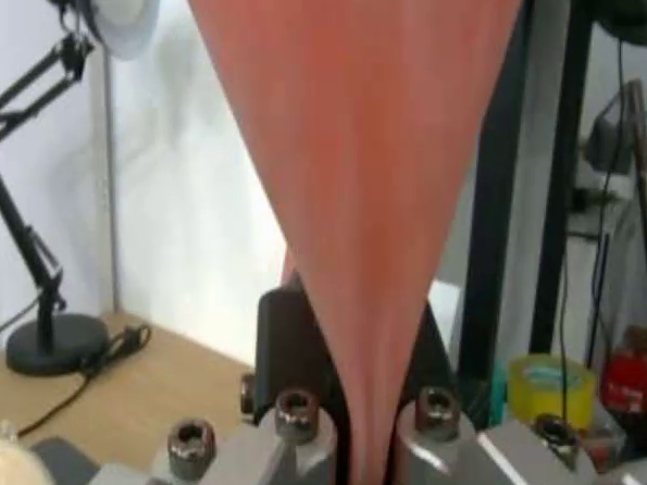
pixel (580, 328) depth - 64 inches
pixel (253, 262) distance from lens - 30 inches
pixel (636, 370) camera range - 89 inches
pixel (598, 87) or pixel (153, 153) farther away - Pixel (598, 87)
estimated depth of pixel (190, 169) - 32 inches
